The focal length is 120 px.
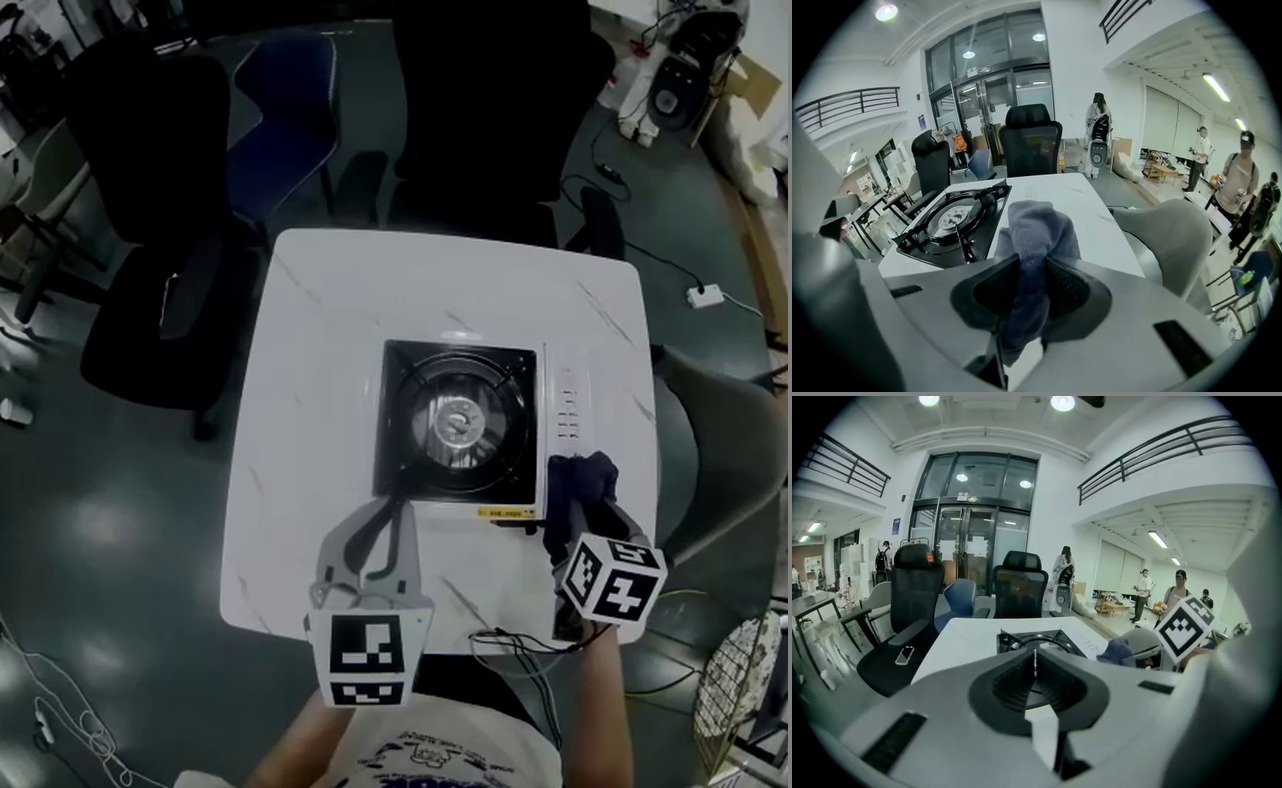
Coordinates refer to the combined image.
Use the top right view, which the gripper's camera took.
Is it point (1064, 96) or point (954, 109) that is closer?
point (1064, 96)

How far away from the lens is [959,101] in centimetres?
229.8

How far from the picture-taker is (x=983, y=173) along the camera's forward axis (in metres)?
1.247

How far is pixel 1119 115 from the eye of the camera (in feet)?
6.799

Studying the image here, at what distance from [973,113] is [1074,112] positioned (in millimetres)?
2643

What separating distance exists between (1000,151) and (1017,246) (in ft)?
11.352

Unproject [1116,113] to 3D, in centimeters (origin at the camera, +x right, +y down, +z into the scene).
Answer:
(200.3, -205.5, 205.6)

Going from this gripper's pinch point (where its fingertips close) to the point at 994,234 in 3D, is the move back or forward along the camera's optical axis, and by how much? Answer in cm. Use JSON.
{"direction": "forward", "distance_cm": 6.0}

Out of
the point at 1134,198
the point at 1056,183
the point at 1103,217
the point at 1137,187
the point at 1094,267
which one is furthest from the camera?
the point at 1137,187

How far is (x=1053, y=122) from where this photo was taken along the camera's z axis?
0.806 metres

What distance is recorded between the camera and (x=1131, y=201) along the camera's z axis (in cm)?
152.5

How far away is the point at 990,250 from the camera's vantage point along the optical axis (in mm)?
144

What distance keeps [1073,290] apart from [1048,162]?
93.9 centimetres

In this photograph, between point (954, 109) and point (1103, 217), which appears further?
point (954, 109)

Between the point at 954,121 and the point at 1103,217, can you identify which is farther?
the point at 954,121

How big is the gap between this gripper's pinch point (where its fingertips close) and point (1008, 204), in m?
0.132

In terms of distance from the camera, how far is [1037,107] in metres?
0.751

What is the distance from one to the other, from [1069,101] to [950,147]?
10.659ft

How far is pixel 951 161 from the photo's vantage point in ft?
10.976

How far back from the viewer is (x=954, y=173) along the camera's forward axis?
350.0cm

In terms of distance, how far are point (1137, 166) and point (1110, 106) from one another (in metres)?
1.677

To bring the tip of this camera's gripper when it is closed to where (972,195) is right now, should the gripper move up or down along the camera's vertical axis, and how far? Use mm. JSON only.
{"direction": "up", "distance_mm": 63}

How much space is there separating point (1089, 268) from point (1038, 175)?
941mm

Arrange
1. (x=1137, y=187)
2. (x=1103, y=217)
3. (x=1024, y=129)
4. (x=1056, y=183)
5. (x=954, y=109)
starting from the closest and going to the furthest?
(x=1103, y=217) → (x=1056, y=183) → (x=1024, y=129) → (x=1137, y=187) → (x=954, y=109)

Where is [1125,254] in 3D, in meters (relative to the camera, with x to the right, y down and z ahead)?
(0.184, 0.110, 0.184)

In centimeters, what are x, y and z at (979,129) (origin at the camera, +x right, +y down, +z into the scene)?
(-149.5, -192.0, 276.5)

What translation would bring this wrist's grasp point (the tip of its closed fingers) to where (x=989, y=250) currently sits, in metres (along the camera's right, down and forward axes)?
(-0.052, 0.017, 0.037)
